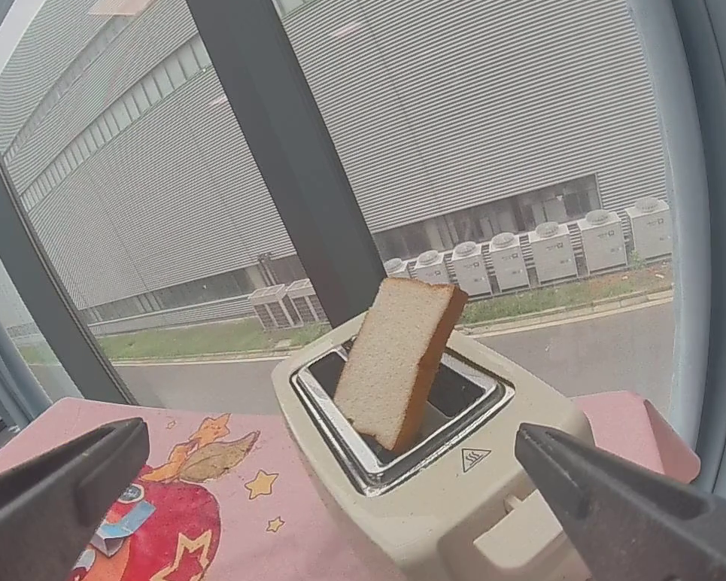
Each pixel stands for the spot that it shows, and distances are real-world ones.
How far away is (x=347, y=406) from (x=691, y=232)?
1.407 ft

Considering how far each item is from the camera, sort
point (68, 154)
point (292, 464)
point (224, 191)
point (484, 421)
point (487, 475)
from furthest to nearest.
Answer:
1. point (68, 154)
2. point (224, 191)
3. point (292, 464)
4. point (484, 421)
5. point (487, 475)

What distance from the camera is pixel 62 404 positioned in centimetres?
77.2

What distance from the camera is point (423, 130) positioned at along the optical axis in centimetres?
60.4

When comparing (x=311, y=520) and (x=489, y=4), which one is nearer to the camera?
(x=311, y=520)

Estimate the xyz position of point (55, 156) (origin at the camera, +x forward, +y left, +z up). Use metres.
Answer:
(1.003, 1.006, 0.411)

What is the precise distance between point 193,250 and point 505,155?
0.80m

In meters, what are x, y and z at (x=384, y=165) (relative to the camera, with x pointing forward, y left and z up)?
(0.657, -0.038, 0.217)

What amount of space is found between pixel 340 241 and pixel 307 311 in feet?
1.07

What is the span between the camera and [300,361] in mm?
310

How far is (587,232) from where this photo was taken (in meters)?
0.61

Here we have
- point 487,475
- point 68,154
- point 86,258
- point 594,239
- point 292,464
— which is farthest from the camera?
point 86,258

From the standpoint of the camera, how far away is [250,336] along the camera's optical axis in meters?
1.09

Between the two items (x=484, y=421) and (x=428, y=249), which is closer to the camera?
(x=484, y=421)

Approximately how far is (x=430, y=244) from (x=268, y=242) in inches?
15.29

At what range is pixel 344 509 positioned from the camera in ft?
0.57

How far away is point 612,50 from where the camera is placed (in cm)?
44.1

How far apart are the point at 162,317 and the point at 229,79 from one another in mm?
903

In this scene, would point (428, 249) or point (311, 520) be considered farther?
point (428, 249)

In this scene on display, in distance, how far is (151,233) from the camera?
1.01 metres

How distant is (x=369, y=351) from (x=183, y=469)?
381mm

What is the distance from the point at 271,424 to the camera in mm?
504

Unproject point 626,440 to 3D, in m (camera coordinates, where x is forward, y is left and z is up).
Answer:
(0.299, -0.227, -0.135)
